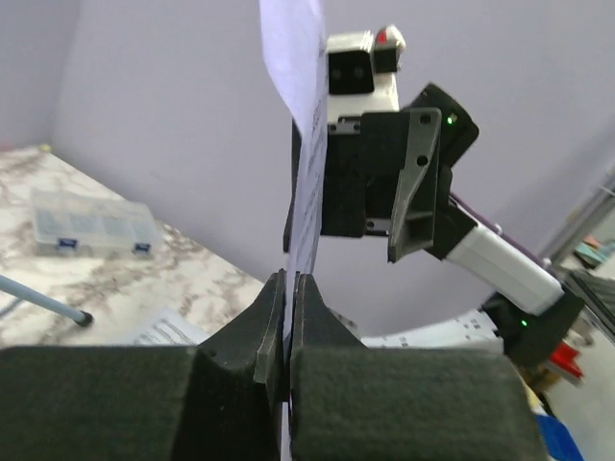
[request] Point 560,41 and point 50,375: which of them is farther from the lens?
[reply] point 560,41
[request] Point 147,326 and point 435,311: which of them is farther from the lens?
[reply] point 435,311
[request] Point 503,77 and point 333,84: which of them is farther from the lens?
[reply] point 503,77
[request] How far is it from point 50,375 over to point 147,326? Measure in cm.
[reply] around 61.8 centimetres
[request] depth of point 116,219
Measure in cm.
[reply] around 70.5 centimetres
[request] What distance is there between point 333,84 and point 560,41? Measure in cm.
[reply] around 50.7 centimetres
[request] Can you estimate how far point 116,219 is from point 503,77? Measure in cm.
[reply] around 73.1 centimetres
